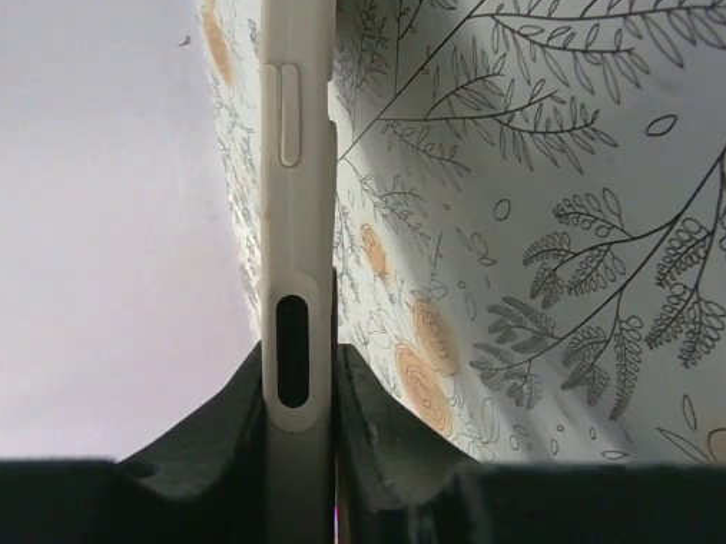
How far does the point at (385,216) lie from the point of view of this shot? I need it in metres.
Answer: 0.198 metres
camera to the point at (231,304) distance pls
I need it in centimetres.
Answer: 70.3 centimetres
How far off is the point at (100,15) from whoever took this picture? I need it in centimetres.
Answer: 33.1 centimetres
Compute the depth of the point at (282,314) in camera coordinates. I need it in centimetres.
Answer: 10.3 centimetres
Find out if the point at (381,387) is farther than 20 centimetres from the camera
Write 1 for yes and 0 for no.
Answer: 0
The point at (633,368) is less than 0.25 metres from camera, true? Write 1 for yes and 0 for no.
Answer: 1
